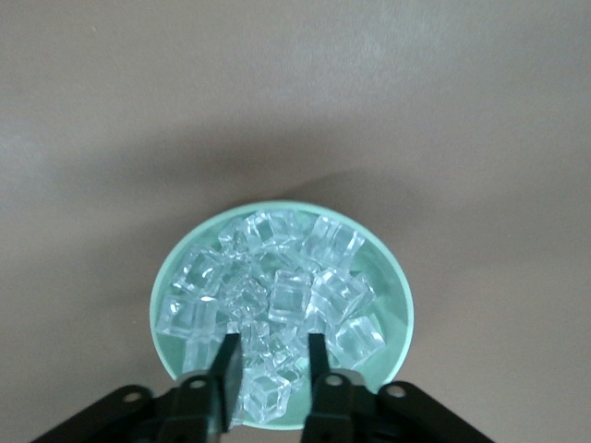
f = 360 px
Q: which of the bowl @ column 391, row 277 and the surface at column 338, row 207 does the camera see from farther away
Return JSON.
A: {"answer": "surface at column 338, row 207"}
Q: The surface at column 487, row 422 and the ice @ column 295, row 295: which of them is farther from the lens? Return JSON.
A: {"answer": "surface at column 487, row 422"}
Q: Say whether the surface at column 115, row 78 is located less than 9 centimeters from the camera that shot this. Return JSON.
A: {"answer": false}
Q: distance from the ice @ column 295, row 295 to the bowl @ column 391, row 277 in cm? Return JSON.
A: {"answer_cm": 5.2}
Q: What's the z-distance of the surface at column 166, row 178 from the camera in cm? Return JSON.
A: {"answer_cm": 21.0}
